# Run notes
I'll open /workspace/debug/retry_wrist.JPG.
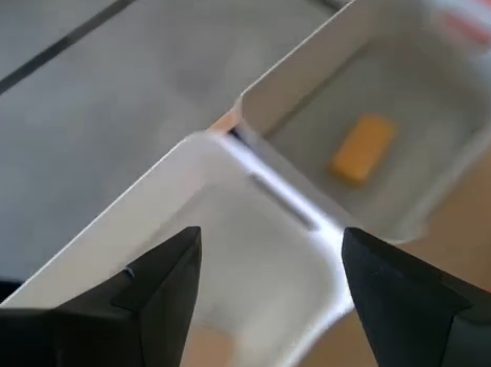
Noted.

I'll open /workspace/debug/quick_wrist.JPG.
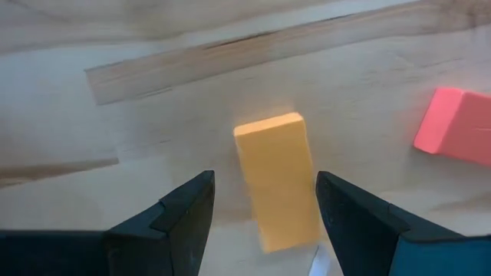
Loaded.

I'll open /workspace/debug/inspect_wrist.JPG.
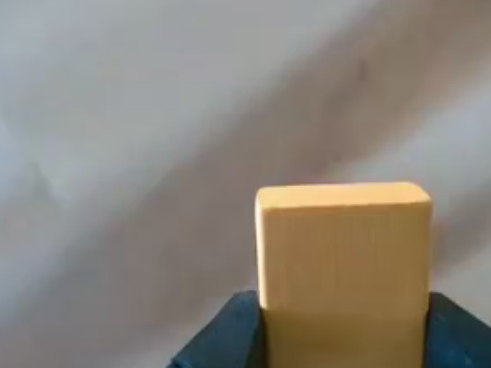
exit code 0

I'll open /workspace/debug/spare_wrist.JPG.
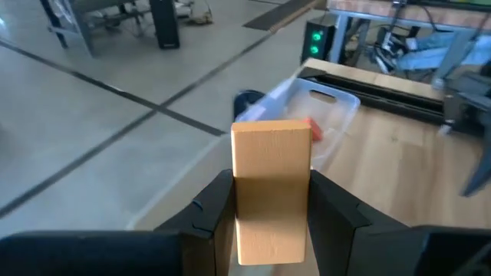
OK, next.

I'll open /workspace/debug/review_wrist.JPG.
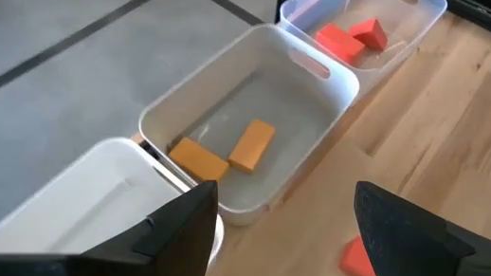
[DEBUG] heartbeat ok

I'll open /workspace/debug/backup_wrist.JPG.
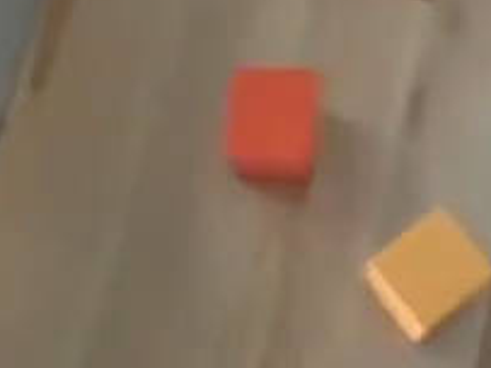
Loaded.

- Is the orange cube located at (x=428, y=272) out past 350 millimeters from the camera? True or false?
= false
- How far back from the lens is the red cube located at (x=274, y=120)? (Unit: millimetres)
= 265
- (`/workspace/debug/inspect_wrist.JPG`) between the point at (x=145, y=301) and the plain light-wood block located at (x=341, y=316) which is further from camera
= point at (x=145, y=301)
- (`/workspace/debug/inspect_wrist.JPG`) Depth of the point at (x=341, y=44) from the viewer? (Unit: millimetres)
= 186
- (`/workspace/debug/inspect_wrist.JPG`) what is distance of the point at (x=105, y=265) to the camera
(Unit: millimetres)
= 182
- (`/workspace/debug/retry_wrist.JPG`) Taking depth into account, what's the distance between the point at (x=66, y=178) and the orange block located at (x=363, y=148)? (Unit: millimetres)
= 1221
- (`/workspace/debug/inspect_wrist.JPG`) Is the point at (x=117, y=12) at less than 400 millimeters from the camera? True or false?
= true
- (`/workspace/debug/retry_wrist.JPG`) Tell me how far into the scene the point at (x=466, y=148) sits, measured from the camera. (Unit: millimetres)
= 292
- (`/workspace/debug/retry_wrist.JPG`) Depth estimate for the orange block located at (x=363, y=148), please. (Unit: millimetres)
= 280
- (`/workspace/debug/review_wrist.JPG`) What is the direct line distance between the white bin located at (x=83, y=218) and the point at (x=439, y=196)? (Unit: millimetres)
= 384
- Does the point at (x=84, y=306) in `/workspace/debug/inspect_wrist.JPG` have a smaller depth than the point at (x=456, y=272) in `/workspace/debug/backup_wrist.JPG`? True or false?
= true
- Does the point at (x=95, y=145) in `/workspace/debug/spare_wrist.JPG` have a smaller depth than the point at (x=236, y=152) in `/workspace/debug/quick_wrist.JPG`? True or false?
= false
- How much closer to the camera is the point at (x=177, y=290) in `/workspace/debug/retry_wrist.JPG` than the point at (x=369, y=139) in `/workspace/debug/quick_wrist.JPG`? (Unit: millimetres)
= 43
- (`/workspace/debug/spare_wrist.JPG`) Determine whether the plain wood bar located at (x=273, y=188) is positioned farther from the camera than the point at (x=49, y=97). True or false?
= false
